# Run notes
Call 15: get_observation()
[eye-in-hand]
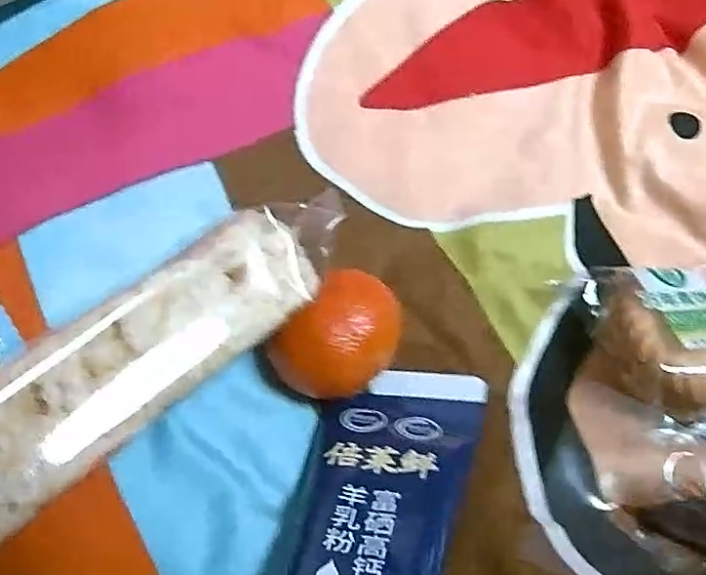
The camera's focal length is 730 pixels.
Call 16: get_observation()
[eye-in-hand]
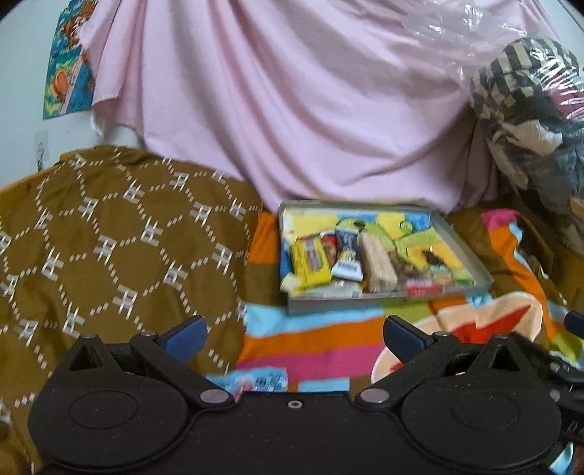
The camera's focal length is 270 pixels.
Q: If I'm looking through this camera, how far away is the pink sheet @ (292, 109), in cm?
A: 47.9
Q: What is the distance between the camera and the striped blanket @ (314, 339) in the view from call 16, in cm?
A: 33.4
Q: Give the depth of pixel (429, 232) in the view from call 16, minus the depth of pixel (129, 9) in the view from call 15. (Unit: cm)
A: 30.5
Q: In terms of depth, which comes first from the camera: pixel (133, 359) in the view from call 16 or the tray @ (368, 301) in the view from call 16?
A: pixel (133, 359) in the view from call 16
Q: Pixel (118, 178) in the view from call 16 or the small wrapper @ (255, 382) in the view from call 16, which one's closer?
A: small wrapper @ (255, 382) in the view from call 16
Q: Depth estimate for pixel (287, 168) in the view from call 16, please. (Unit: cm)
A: 50.3
